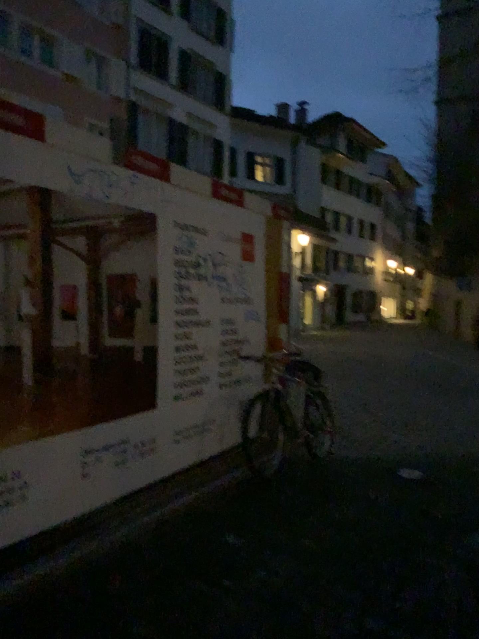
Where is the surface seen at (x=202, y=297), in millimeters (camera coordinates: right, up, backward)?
(-274, 116, -3982)

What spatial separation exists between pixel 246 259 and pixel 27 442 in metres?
2.40

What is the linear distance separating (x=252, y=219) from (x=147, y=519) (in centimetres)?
250

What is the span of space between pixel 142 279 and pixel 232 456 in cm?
182

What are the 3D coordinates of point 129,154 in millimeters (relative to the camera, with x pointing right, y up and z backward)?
(-692, 1003, -3365)

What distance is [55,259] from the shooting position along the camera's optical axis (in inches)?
110

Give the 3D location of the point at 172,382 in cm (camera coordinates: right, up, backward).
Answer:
(-46, -48, -368)

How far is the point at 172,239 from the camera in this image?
12.0 ft

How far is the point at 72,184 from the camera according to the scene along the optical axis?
2.86m

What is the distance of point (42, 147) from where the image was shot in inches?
107

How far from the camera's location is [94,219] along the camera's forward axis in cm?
306

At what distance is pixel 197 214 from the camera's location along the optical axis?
3.87 m

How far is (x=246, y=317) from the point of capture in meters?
4.48

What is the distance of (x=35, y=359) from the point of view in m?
2.66

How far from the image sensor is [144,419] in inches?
133

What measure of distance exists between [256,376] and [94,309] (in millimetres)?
1986
